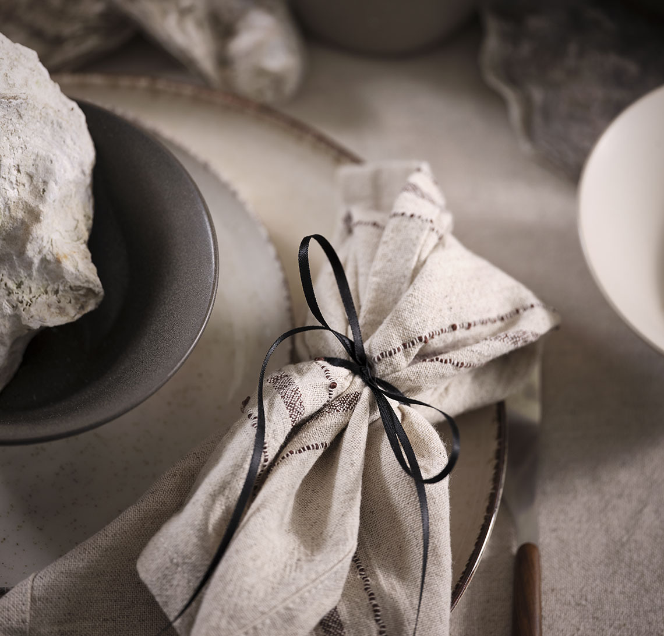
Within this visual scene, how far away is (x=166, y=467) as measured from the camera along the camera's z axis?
397 millimetres

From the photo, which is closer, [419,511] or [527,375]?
[419,511]

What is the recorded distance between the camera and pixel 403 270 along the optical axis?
0.40 metres

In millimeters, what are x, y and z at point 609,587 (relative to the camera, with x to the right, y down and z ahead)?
(229, 223, 485)

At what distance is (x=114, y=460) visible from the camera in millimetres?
394

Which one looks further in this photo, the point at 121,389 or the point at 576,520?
the point at 576,520

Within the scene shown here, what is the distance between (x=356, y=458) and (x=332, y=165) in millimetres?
299

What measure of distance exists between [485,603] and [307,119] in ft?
1.83

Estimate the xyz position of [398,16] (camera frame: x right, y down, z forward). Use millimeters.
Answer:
(80, -362, 705)

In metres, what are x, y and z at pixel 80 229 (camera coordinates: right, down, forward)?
(-0.16, -0.06, 0.38)

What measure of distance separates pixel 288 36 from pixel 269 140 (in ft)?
0.72

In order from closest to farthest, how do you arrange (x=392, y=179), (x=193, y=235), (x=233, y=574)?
(x=233, y=574) < (x=193, y=235) < (x=392, y=179)

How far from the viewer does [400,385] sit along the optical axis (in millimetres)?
375

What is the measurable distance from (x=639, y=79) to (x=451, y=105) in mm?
221

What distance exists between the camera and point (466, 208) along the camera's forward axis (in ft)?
2.23

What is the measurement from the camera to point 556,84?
720 millimetres

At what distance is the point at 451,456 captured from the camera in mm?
334

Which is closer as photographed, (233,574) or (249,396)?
(233,574)

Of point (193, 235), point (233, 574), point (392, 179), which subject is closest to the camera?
point (233, 574)

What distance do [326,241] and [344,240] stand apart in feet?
0.30

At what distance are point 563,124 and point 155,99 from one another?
0.47 m

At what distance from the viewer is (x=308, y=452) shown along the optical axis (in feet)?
1.13

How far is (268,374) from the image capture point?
0.41 metres
